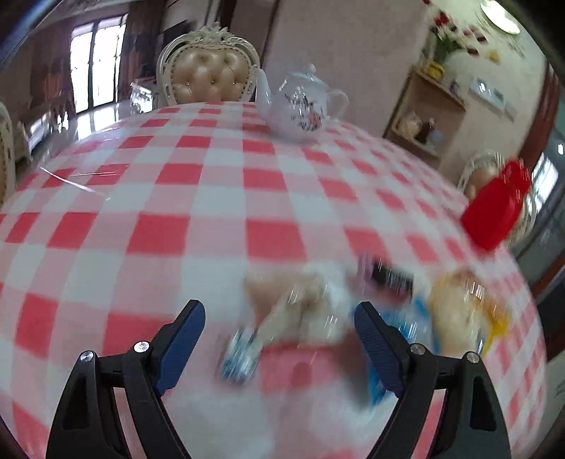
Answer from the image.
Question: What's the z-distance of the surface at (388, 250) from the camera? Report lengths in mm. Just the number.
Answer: 241

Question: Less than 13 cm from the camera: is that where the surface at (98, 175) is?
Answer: No.

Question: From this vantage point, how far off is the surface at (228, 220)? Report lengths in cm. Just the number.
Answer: 21.1

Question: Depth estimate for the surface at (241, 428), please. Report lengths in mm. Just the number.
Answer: 95

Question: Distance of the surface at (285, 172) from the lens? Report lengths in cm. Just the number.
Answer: 30.4

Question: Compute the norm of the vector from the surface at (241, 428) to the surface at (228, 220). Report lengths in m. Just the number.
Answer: 0.180

